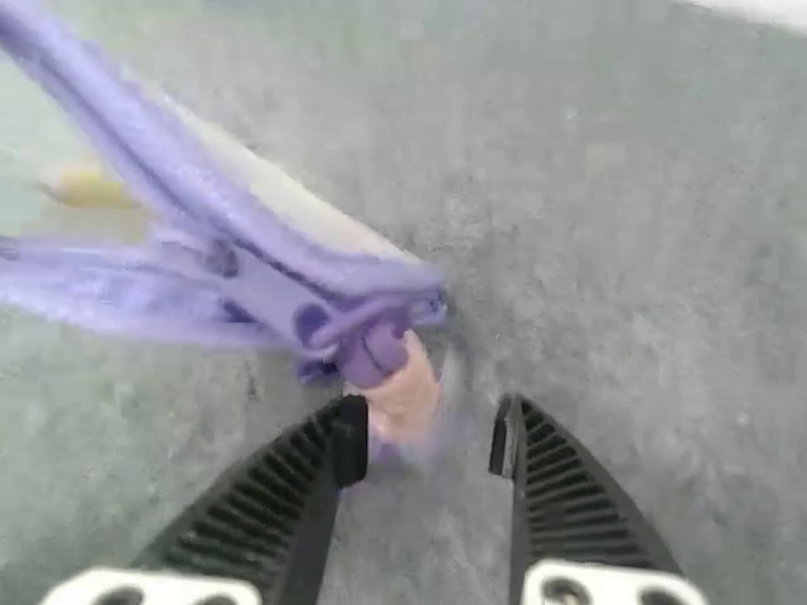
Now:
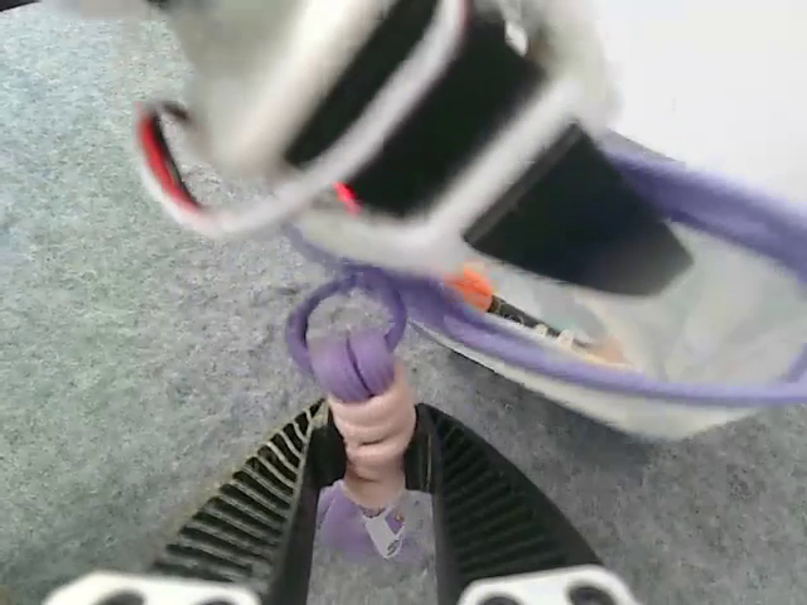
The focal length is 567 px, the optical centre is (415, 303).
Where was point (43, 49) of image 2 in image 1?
out of view
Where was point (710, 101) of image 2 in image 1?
out of view
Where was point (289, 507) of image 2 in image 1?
on the gripper
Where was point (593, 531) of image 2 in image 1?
[612, 462]
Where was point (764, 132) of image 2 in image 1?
out of view
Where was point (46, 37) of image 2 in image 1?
out of view
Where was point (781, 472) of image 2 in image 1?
out of view
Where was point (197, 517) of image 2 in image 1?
on the gripper
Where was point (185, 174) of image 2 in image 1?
hidden
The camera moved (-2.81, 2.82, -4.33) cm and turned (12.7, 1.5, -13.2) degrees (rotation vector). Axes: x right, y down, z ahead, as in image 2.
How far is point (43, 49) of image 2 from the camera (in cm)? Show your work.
Same point in image 1: out of view, so can't triangulate
Depth by eye ≈ 48.7 cm
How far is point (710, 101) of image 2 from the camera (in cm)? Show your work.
Same point in image 1: out of view, so can't triangulate
Depth by eye ≈ 43.5 cm
